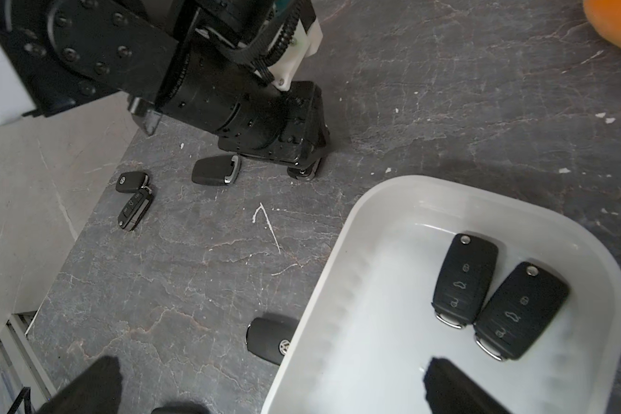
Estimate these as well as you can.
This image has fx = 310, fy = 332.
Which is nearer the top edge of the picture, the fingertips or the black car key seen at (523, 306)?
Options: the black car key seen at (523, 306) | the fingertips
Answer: the black car key seen at (523, 306)
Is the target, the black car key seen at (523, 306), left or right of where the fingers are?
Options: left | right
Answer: right
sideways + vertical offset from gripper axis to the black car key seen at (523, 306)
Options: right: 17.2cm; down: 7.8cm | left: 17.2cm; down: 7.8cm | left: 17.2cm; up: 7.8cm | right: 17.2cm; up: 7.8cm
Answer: right: 17.2cm; down: 7.8cm
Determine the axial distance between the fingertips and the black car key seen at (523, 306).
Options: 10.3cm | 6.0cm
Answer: 10.3cm
